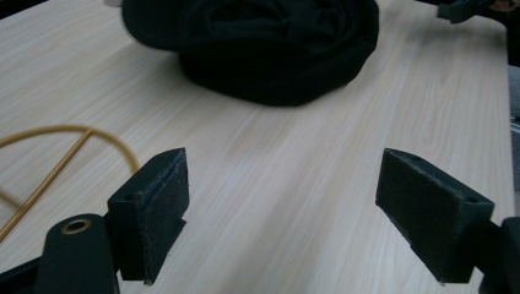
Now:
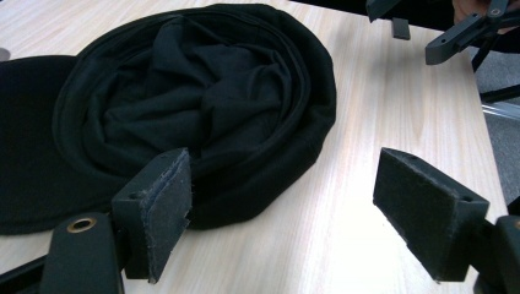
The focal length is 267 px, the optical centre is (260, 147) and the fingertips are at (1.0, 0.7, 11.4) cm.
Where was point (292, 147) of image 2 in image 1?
[340, 56]
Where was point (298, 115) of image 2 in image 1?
[348, 38]
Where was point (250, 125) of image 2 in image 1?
[311, 43]
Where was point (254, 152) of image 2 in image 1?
[312, 50]
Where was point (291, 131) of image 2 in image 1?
[341, 46]
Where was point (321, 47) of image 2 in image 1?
[372, 0]
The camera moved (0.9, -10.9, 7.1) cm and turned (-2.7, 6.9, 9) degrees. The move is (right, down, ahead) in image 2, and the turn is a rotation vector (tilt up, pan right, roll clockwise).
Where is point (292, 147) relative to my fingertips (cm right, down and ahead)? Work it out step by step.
In image 1: (340, 56)
Lens distortion: small
Without the rotation = (340, 56) rotated by (2.7, -6.9, -9) degrees = (291, 35)
Parallax in y = 35 - 147 = -112 px
Pixels from centre = 35 - 147 = -112 px
Depth = (focal length · move down - pixels from centre · move ahead) / parallax = (267 · (-10.9) - (-112) · 7.1) / (-112) = (-2910.3 - (-795.2)) / (-112) = -2115.1 / (-112) = 18.9 cm
Right of the camera = (x - centre x) · depth / focal length = (292 - 260) · 18.9 / 267 = 2.3 cm
Down from the camera = (y - centre y) · depth / focal length = (147 - 147) · 18.9 / 267 = 0.0 cm
From the fingertips = (right, down, depth) - fingertips = (2.3, 0.0, 18.9) - (1.0, 0.7, 11.4) = (1.3, -0.7, 7.5) cm
Would closing now pinch that exact spot? no
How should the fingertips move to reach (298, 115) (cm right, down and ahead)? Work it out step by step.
In image 1: (348, 38)
Lens distortion: small
Without the rotation = (348, 38) rotated by (2.7, -6.9, -9) degrees = (296, 16)
Parallax in y = 16 - 115 = -99 px
Pixels from centre = 16 - 147 = -131 px
Depth = (focal length · move down - pixels from centre · move ahead) / parallax = (267 · (-10.9) - (-131) · 7.1) / (-99) = (-2910.3 - (-930.1)) / (-99) = -1980.2 / (-99) = 20.0 cm
Right of the camera = (x - centre x) · depth / focal length = (298 - 260) · 20.0 / 267 = 2.8 cm
Down from the camera = (y - centre y) · depth / focal length = (115 - 147) · 20.0 / 267 = -2.4 cm
From the fingertips = (right, down, depth) - fingertips = (2.8, -2.4, 20.0) - (1.0, 0.7, 11.4) = (1.8, -3.1, 8.6) cm
Would closing now pinch that exact spot? no
